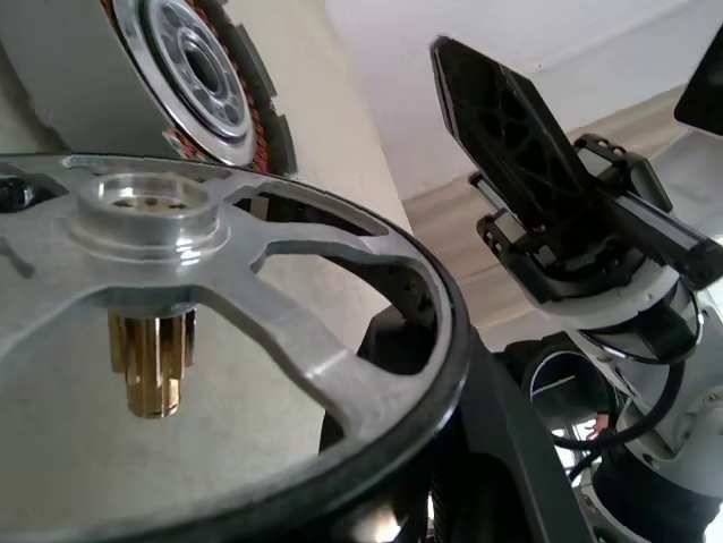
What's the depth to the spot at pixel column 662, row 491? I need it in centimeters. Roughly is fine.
about 22 cm

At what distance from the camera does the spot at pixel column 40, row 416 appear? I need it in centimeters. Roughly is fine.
about 9 cm

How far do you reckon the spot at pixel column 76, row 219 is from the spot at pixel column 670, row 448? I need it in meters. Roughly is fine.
about 0.26 m

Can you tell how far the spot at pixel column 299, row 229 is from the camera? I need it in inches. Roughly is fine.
about 3 in

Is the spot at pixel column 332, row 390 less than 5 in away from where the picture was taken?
yes

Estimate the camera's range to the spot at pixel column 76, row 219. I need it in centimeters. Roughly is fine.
about 6 cm

